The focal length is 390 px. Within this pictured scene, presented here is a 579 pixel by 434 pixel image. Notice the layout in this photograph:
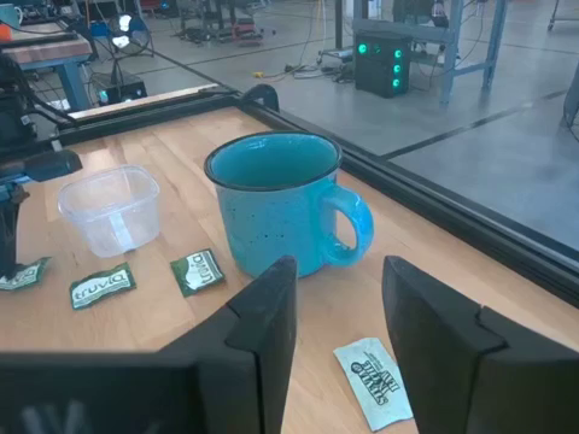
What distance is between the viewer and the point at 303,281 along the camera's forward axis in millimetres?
332

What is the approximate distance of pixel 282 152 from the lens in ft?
1.21

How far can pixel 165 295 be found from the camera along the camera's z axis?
13.00 inches

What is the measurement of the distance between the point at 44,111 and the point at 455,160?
2210 mm

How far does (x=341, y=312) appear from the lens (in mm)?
298

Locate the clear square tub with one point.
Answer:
(111, 207)

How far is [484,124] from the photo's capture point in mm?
2773

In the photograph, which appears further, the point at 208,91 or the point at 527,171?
the point at 527,171

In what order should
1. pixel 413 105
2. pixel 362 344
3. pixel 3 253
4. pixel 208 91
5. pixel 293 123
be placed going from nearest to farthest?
pixel 362 344 < pixel 3 253 < pixel 293 123 < pixel 208 91 < pixel 413 105

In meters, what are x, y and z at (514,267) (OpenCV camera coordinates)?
(0.187, 0.042, 0.318)

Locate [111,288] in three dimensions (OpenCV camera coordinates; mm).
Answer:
(-153, 62, 341)

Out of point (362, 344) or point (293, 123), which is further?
point (293, 123)

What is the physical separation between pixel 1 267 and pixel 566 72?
4.52m

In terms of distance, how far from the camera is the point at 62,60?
5.777ft

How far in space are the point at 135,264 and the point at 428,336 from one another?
34.1cm

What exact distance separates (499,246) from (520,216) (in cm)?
175.2

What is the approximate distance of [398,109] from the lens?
10.412 ft

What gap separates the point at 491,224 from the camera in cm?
35.0

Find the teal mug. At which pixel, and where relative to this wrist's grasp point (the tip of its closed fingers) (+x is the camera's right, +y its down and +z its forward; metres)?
[274,206], offset (-0.025, -0.026, 0.184)
